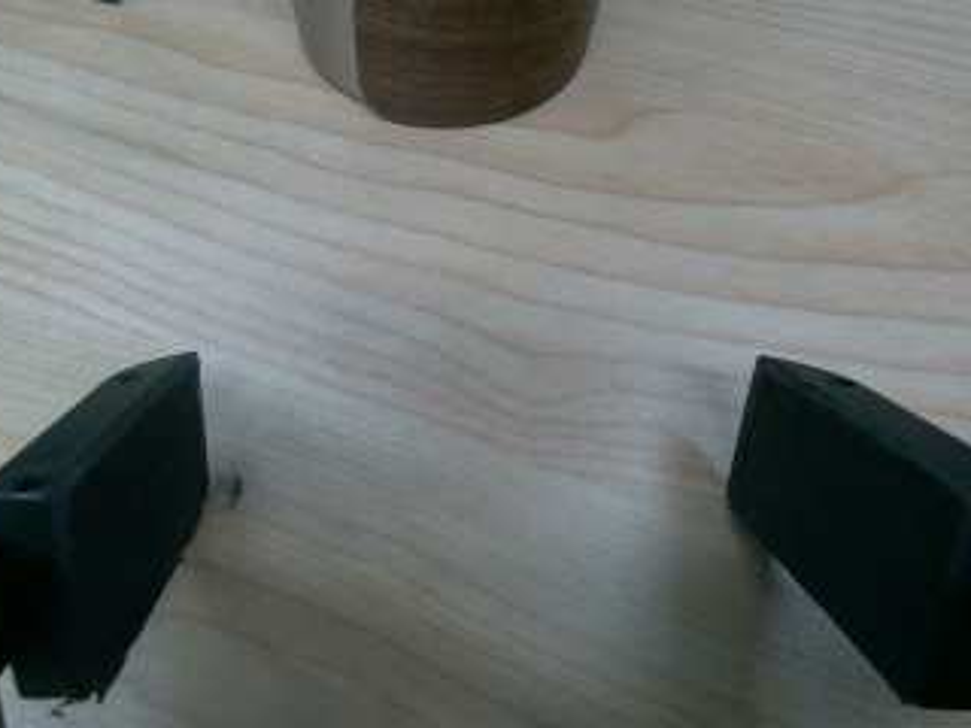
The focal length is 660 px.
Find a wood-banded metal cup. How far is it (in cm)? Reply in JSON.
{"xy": [444, 62], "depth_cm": 12.4}
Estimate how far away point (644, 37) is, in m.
0.152
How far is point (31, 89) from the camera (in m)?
0.146
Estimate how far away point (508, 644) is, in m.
0.093
